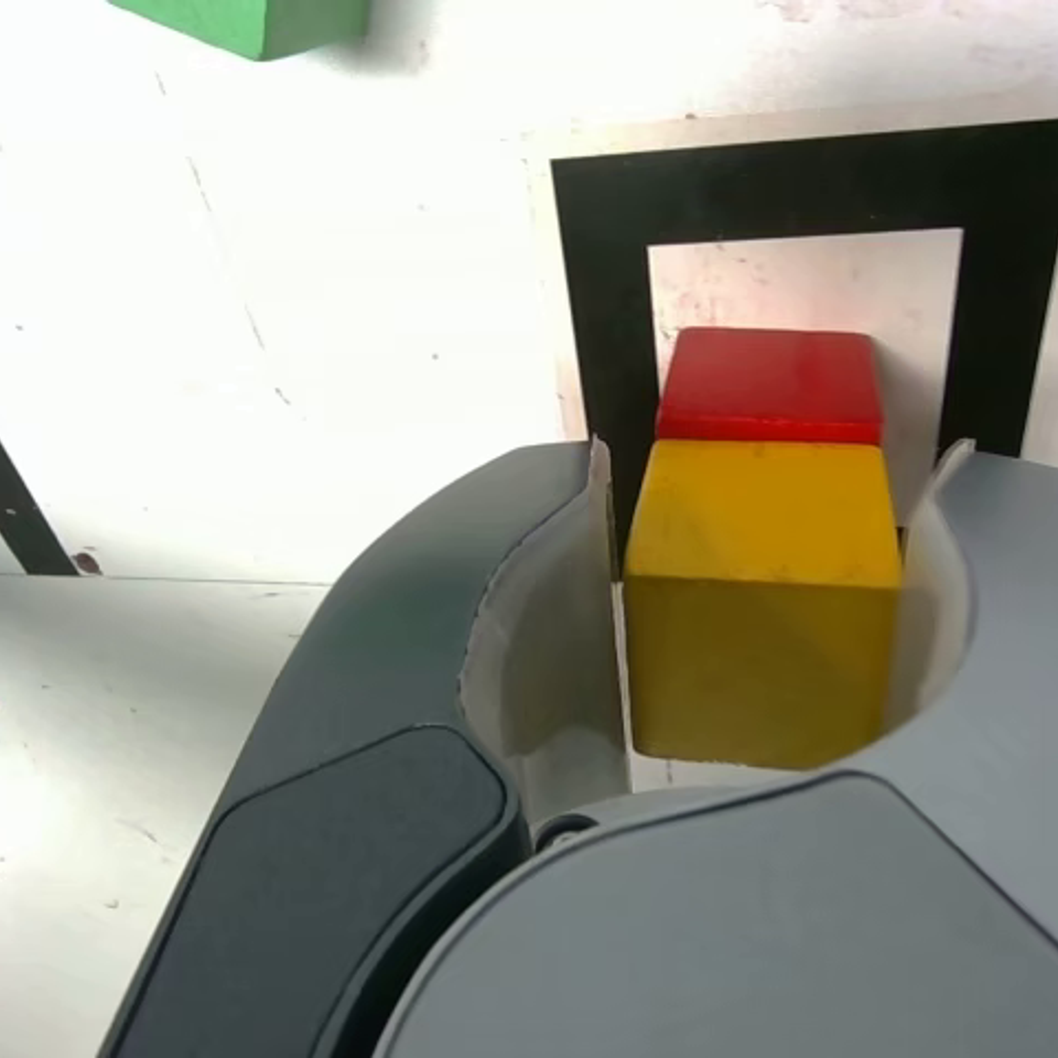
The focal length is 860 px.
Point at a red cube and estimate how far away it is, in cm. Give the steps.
Position in the image: (741, 384)
Edges: (667, 383), (879, 388)
Apparent span = sqrt((879 - 667)^2 + (388 - 383)^2) = 212 px
Real span: about 3.9 cm
Distance from the camera = focal length * real span / apparent span = 860 * 3.9 / 212 = 15.8 cm
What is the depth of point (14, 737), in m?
0.328
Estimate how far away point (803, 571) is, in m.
0.119
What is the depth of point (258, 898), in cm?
6.4
